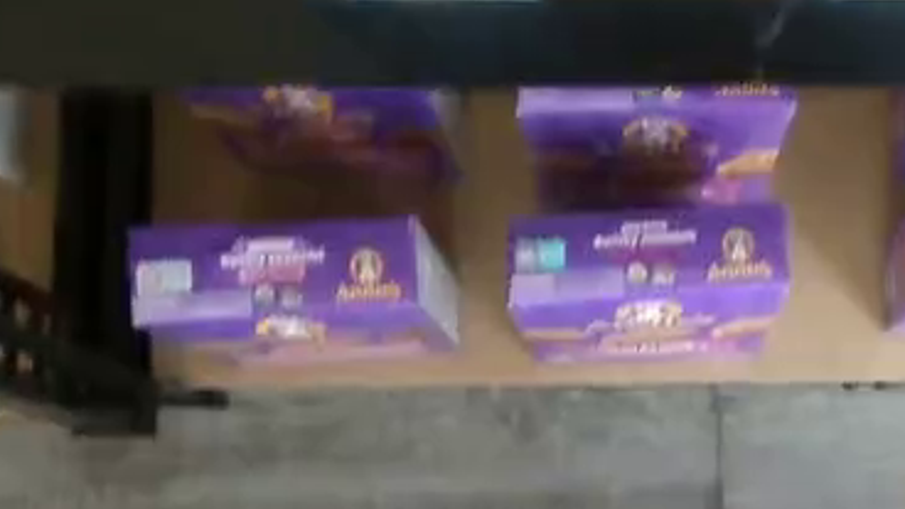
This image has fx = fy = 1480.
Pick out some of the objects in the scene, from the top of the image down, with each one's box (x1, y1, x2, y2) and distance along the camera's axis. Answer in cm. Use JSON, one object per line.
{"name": "purple snack box", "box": [516, 84, 797, 209], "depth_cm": 79.9}
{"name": "purple snack box", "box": [184, 86, 455, 182], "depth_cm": 82.6}
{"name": "purple snack box", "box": [509, 202, 789, 361], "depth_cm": 73.1}
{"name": "purple snack box", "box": [130, 216, 457, 361], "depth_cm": 73.0}

